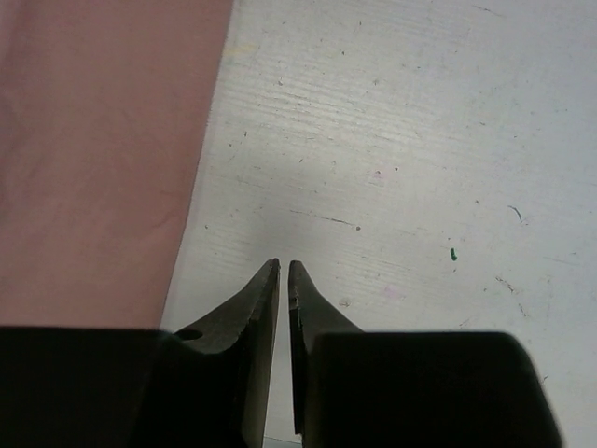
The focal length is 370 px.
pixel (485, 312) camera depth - 9.2 in
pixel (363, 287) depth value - 8.9 in
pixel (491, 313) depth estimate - 9.2 in
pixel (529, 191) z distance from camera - 8.6 in
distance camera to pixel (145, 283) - 8.7 in
